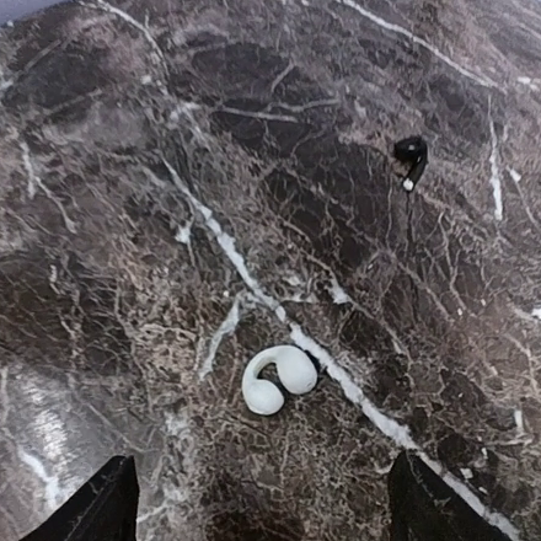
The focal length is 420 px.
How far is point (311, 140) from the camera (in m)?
0.215
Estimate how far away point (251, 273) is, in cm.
17.4
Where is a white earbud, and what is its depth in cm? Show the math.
Location: (296, 373)
Opposite edges: (243, 397), (308, 357)
Size in pixels = √((308 − 243)² + (397 − 357)²) = 76 px
Actual size ≈ 2.7 cm
Depth = focal length × actual size / size in pixels = 420 × 2.7 / 76 = 14.9 cm
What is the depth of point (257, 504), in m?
0.129
